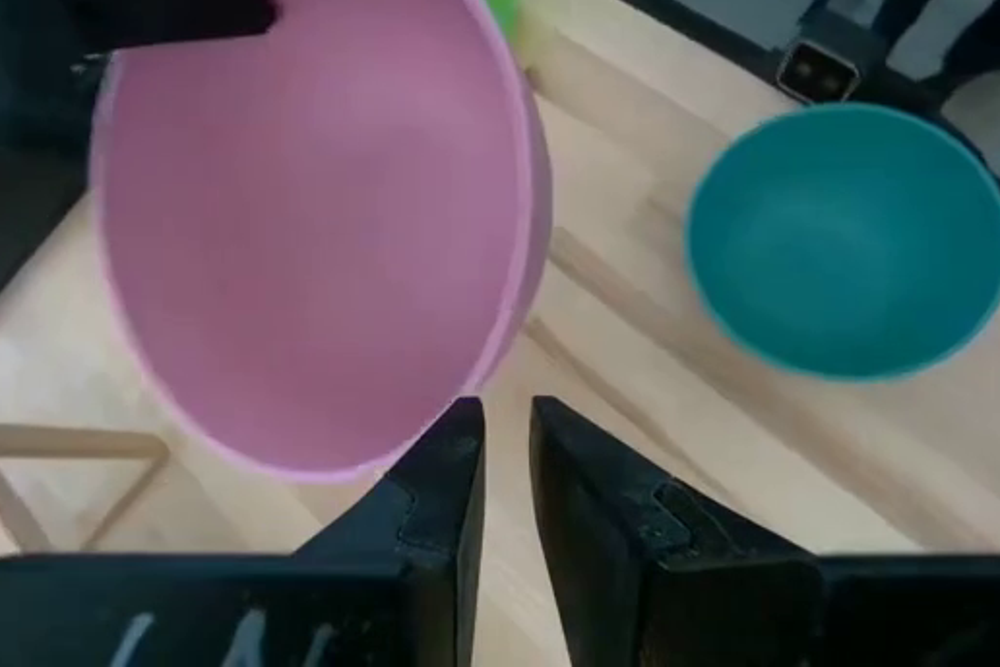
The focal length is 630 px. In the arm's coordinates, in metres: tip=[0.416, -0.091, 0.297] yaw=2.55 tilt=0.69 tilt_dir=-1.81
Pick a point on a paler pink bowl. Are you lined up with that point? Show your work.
Paler pink bowl: at (324, 165)
Where the gripper would land, going straight down: (607, 489)
Gap right in the image ≈ -0.074 m
Gap up in the image ≈ 0.100 m
Image right, in the arm's axes = (cos(yaw), sin(yaw)) = (cos(2.55), sin(2.55)) = (-0.830, 0.558)
Image up, in the arm's axes = (-sin(yaw), cos(yaw)) = (-0.558, -0.830)
Move = gap right * image right + gap up * image up = -0.074 * (-0.830, 0.558) + 0.100 * (-0.558, -0.830) = (0.006, -0.124) m
Target = tip + move = (0.416, -0.091) + (0.006, -0.124) = (0.422, -0.215) m
Length of the move = sqrt(0.006^2 + (-0.124)^2) = 0.124 m
Lined up (within 0.02 m)? 0.124 >= 0.02, so no
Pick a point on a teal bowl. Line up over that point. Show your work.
Teal bowl: at (849, 227)
Where the gripper would land, going straight down: (607, 489)
Gap right in the image ≈ 0.151 m
Gap up in the image ≈ 0.147 m
Image right, in the arm's axes = (cos(yaw), sin(yaw)) = (cos(2.55), sin(2.55)) = (-0.830, 0.558)
Image up, in the arm's axes = (-sin(yaw), cos(yaw)) = (-0.558, -0.830)
Move = gap right * image right + gap up * image up = 0.151 * (-0.830, 0.558) + 0.147 * (-0.558, -0.830) = (-0.207, -0.038) m
Target = tip + move = (0.416, -0.091) + (-0.207, -0.038) = (0.209, -0.129) m
Length of the move = sqrt((-0.207)^2 + (-0.038)^2) = 0.210 m
Lined up already (within 0.02 m)? 0.210 >= 0.02, so no
